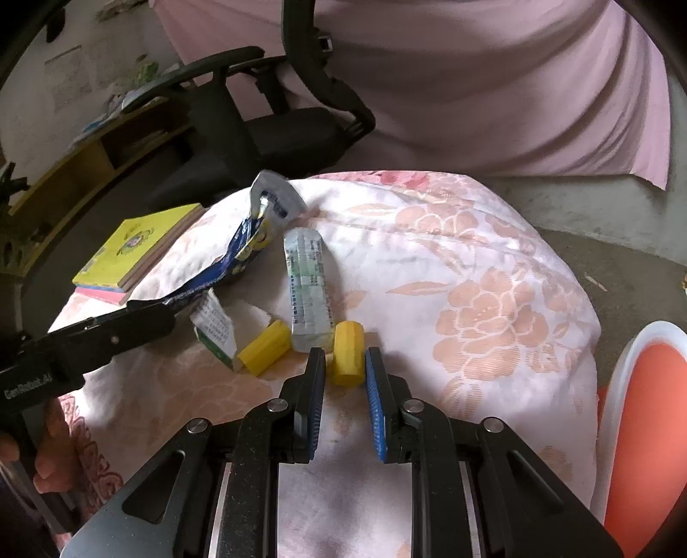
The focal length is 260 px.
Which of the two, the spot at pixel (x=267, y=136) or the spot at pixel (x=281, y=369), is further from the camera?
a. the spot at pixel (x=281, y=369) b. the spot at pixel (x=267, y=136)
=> b.
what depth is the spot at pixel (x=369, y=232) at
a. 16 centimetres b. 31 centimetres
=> a.
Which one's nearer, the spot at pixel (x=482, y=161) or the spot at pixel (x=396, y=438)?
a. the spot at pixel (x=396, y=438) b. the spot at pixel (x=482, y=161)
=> a.
